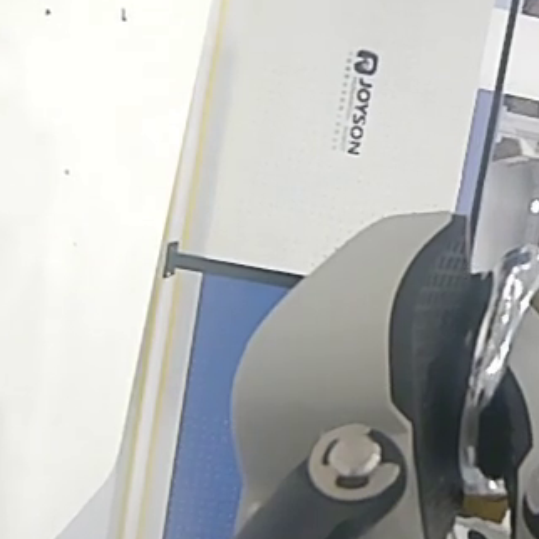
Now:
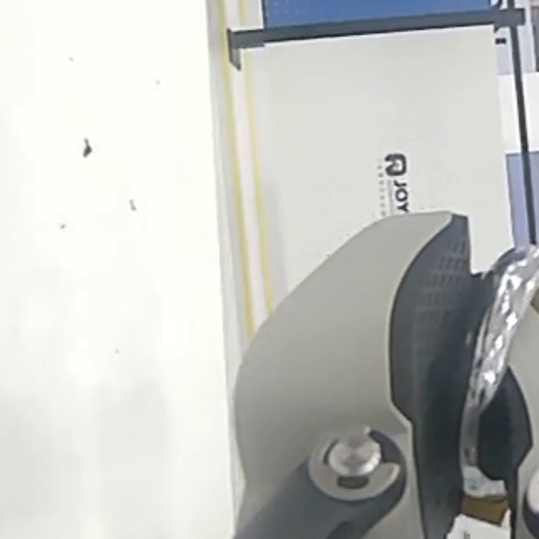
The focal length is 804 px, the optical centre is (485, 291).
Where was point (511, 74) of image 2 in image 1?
[506, 9]
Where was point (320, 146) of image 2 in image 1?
[290, 19]
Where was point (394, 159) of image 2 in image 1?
[365, 57]
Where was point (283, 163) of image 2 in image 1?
[247, 24]
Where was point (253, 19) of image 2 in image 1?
out of view
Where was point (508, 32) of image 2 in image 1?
out of view
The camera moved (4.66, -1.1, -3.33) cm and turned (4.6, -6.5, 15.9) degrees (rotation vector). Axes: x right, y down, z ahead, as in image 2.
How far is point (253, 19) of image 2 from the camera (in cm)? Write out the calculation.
Same point in image 1: out of view, so can't triangulate
Depth by eye ≈ 323.8 cm
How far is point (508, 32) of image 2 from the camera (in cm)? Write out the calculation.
Same point in image 1: out of view, so can't triangulate
Depth by eye ≈ 326.7 cm
